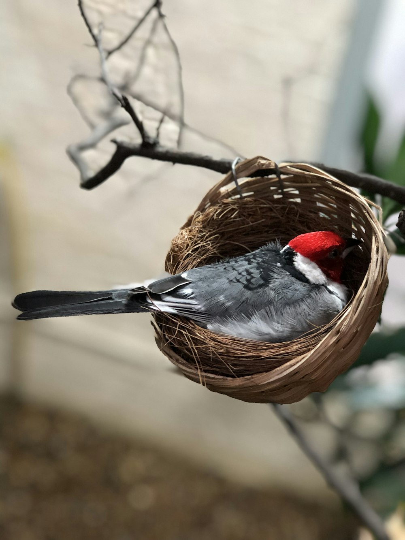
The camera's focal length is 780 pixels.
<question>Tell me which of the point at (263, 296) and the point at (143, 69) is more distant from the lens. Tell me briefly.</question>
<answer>The point at (143, 69), by depth.</answer>
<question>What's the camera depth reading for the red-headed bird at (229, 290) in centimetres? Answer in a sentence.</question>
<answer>The depth is 39.5 cm.</answer>
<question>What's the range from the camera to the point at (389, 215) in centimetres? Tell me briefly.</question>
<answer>46.1 cm from the camera.</answer>
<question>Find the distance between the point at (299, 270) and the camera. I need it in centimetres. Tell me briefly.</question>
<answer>41.8 cm, roughly.</answer>
